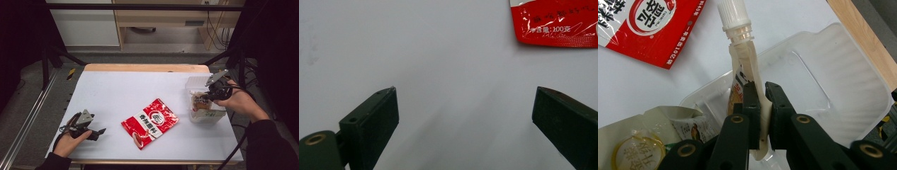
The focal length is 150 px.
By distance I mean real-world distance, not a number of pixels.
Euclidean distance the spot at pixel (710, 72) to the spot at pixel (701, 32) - 6.9 cm
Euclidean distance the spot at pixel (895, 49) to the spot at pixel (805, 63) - 134.9 cm
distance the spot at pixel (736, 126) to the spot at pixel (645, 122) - 5.6 cm
